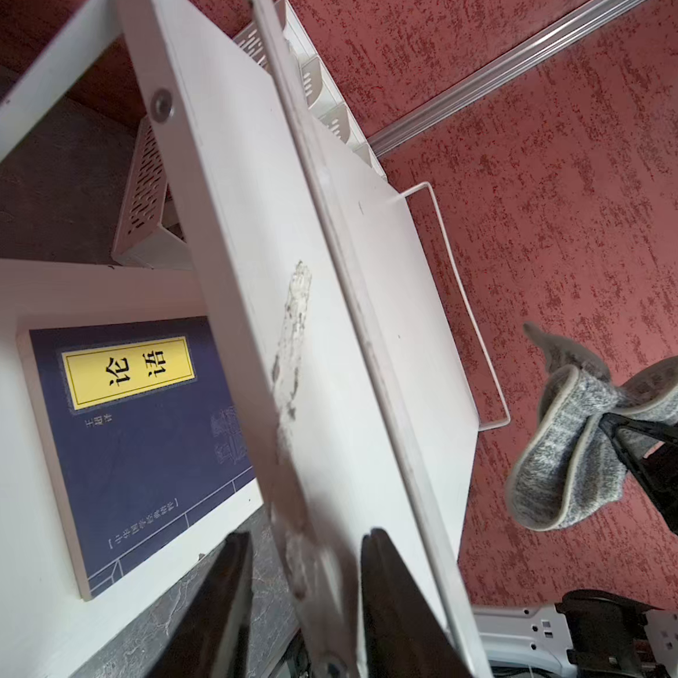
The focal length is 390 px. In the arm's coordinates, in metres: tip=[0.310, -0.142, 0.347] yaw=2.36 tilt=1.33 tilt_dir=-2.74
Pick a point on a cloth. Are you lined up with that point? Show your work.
Cloth: pixel (562, 465)
Spot straight below the gripper: (308, 549)
Error right in the picture ≈ 0.282 m
Error up in the picture ≈ 0.089 m
Picture right, in the arm's axes = (cos(yaw), sin(yaw)) = (cos(2.36), sin(2.36)) = (-0.710, 0.704)
Picture up, in the arm's axes = (-sin(yaw), cos(yaw)) = (-0.704, -0.710)
Move = error right · picture right + error up · picture up = 0.282 · (-0.710, 0.704) + 0.089 · (-0.704, -0.710) = (-0.263, 0.135) m
Goal = tip + move = (0.310, -0.142) + (-0.263, 0.135) = (0.047, -0.007) m
Length of the move = √((-0.263)² + 0.135²) = 0.296 m
Lined up (within 0.02 m)? 0.296 ≥ 0.02, so no
